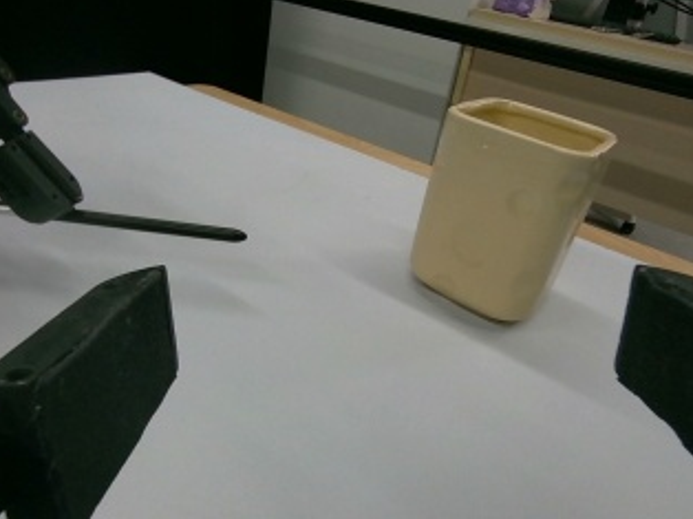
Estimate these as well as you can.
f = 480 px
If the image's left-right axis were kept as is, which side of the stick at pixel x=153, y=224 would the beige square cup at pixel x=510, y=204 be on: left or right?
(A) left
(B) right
B
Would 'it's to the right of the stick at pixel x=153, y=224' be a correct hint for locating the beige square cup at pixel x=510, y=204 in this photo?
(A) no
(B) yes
B
